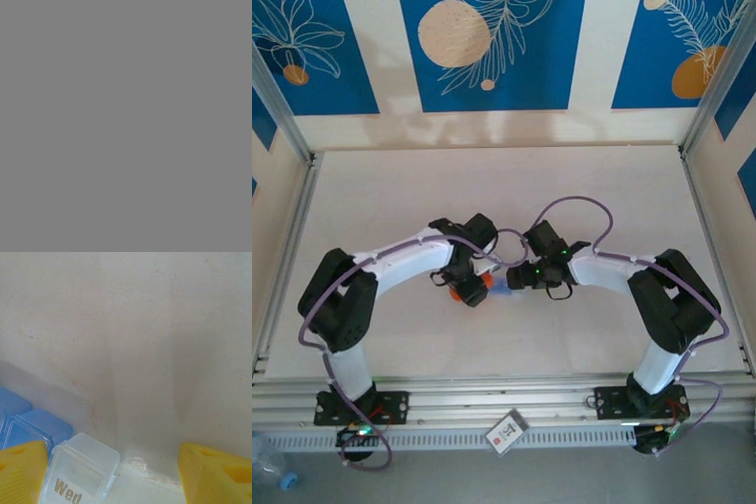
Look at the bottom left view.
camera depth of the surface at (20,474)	6.6 cm.
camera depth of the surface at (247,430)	9.1 cm.
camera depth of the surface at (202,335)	9.2 cm.
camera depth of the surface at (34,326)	11.2 cm.
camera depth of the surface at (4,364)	12.0 cm.
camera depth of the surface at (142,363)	10.0 cm.
